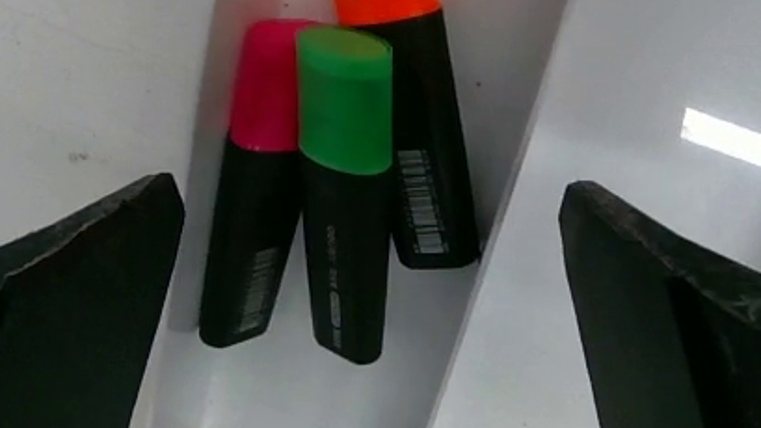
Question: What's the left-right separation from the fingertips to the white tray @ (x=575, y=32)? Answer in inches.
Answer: For the white tray @ (x=575, y=32): 2.0 inches right.

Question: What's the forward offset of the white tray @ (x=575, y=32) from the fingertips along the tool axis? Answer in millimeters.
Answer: Around 51 millimeters forward.

